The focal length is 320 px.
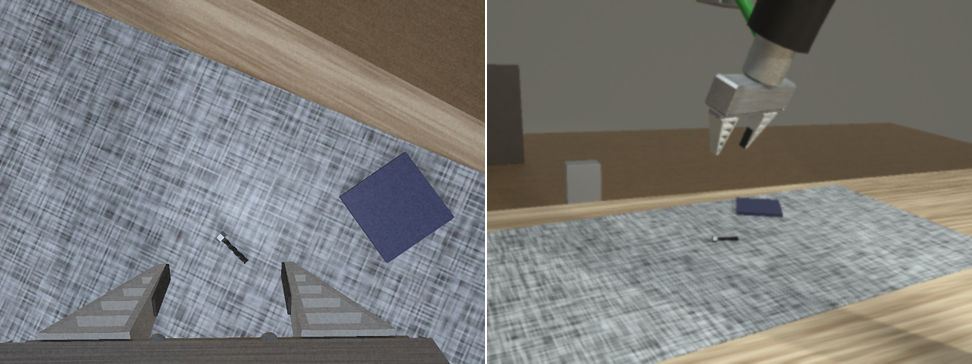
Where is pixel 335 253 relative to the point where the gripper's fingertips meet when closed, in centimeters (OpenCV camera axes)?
(8.2, 1.5, 10.4)

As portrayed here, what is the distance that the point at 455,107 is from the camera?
25.8cm

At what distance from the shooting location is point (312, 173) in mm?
260

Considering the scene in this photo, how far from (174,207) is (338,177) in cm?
13.6

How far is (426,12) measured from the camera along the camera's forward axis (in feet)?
3.386

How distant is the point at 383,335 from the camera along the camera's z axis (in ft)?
0.336

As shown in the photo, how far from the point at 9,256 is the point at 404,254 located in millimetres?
326

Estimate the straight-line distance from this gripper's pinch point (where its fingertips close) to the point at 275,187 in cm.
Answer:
12.1

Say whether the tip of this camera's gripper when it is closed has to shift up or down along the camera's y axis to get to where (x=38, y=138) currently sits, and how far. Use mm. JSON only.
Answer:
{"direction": "up", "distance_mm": 79}

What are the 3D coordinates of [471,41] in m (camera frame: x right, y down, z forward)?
(0.731, -0.450, 1.019)

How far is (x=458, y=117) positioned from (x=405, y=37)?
947 mm

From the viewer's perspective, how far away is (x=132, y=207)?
0.266 metres

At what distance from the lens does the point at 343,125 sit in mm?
260

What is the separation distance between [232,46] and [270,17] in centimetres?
4.1

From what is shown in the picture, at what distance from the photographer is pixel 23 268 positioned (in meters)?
0.269

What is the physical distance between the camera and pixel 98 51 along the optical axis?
10.83 inches

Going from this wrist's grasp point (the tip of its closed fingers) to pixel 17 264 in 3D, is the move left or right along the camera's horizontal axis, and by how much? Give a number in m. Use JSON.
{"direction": "left", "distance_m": 0.182}

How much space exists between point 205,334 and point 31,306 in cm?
14.8

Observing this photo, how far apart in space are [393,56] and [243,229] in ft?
3.324

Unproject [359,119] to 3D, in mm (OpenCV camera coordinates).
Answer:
(96, -52, 261)

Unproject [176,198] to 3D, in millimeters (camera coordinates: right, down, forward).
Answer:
(-55, 14, 265)

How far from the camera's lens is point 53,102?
0.275 meters
